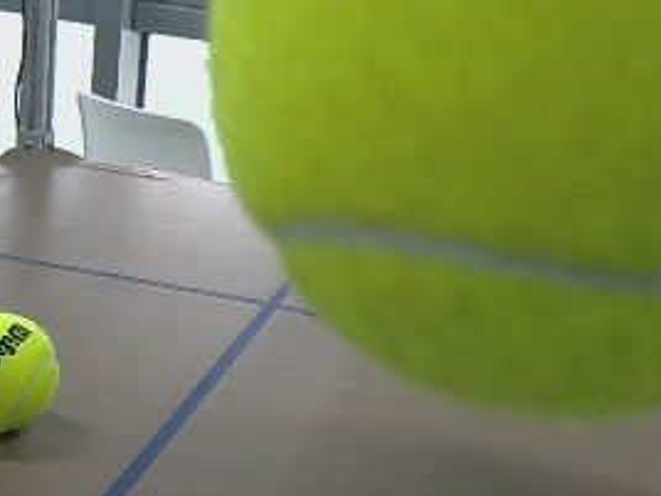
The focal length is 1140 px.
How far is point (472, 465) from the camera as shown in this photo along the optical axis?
695mm

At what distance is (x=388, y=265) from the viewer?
4.10 inches

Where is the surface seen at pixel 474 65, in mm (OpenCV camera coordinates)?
(12, -15, 94)

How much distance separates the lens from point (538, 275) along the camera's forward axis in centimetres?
10.0

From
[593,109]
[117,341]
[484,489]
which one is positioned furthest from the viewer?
[117,341]

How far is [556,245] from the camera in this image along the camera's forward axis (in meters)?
0.10

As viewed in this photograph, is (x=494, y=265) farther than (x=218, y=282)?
No

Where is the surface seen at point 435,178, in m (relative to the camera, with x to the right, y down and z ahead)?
(0.009, -0.006, 0.098)

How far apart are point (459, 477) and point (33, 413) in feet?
0.82

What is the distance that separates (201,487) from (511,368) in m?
0.54

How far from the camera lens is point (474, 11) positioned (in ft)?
0.30

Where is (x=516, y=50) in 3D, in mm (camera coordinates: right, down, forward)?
(15, -16, 93)

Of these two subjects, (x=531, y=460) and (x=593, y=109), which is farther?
(x=531, y=460)

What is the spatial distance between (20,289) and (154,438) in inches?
10.53

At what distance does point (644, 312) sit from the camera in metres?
0.10

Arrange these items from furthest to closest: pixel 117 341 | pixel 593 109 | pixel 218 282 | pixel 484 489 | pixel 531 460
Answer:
1. pixel 218 282
2. pixel 117 341
3. pixel 531 460
4. pixel 484 489
5. pixel 593 109

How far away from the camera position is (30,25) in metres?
1.31

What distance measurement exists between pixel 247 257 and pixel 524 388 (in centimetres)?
95.2

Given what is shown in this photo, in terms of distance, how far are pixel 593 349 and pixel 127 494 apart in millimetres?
536

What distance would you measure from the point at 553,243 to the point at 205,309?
815 mm

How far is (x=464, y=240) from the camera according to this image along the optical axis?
0.327 ft

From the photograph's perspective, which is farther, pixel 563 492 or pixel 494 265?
pixel 563 492

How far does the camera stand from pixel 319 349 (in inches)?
33.54
